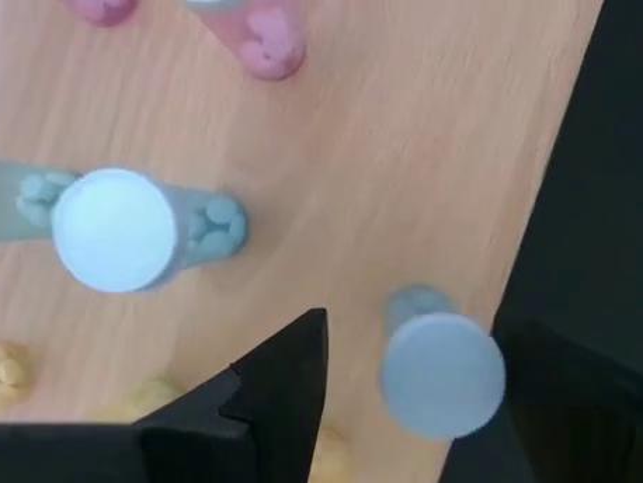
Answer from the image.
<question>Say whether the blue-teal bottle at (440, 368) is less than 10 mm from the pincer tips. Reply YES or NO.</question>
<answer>NO</answer>
